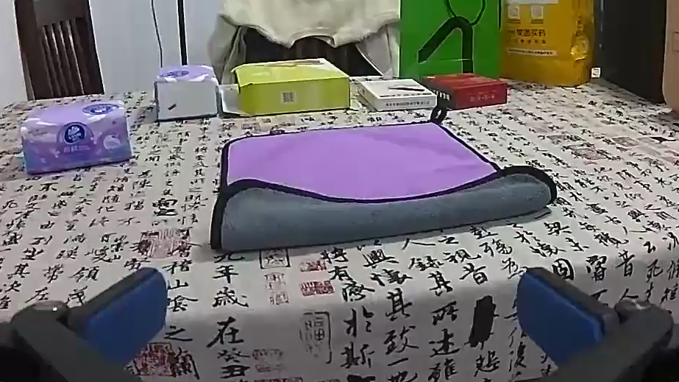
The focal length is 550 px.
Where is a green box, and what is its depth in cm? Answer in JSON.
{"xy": [303, 83], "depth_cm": 83.1}
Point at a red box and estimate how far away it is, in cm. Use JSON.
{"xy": [466, 90], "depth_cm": 83.7}
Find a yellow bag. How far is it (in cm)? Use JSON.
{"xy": [549, 4], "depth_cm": 96.5}
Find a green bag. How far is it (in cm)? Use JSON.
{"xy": [450, 6], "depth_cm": 96.2}
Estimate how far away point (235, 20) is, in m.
1.650
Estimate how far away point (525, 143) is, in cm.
66.8
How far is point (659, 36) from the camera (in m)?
0.836
